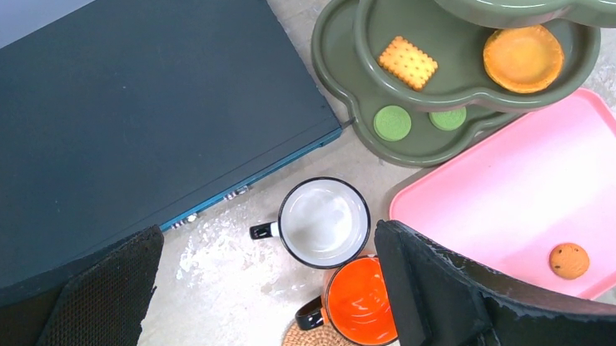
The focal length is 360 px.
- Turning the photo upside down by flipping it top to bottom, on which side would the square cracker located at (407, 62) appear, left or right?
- Right.
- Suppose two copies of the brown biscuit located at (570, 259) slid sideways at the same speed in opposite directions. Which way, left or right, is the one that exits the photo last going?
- Left.
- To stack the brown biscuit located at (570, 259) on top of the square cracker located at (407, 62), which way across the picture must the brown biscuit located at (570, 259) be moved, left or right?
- Left.
